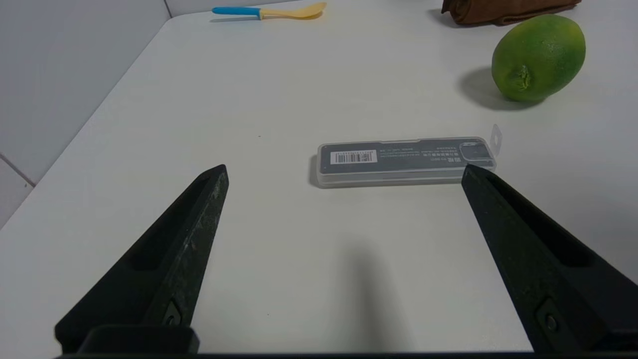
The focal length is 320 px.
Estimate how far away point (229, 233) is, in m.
0.220
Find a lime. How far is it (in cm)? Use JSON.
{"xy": [538, 57], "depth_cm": 24.5}
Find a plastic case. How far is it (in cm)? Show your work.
Pixel: (405, 160)
Edge pixels: (317, 166), (493, 158)
Size in the image = √((493 − 317)² + (166 − 158)²) = 176 px
Physical size ≈ 12.3 cm
Distance from the camera = focal length × physical size / size in the image = 320 × 12.3 / 176 = 22.4 cm
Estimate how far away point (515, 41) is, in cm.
25.6
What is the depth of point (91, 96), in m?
0.345
